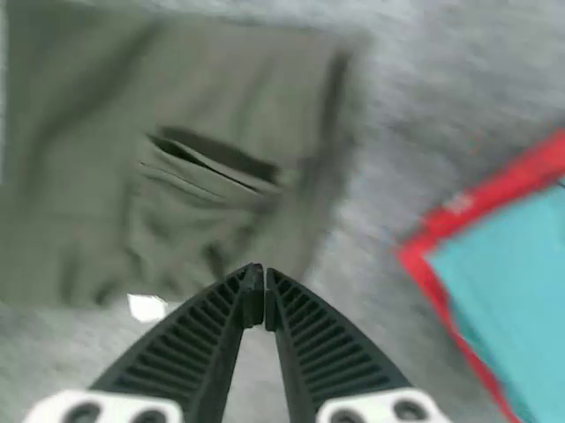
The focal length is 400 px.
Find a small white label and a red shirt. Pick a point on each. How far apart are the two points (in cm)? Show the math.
Small white label: at (146, 306), depth ~ 23.5 cm
Red shirt: at (459, 212), depth ~ 20.5 cm
Difference in the image plane ~ 18.0 cm
Depth difference = 23.5 - 20.5 = 3.0 cm
Distance = sqrt(difference in the image plane**2 + depth difference**2) = sqrt(18.0**2 + 3.0**2) = 18.2 cm
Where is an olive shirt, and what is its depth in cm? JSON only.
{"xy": [132, 175], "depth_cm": 21.8}
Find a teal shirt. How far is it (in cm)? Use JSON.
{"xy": [504, 299], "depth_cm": 18.2}
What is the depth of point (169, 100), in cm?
22.0
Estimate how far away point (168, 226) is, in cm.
21.8
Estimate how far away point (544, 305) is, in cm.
18.0
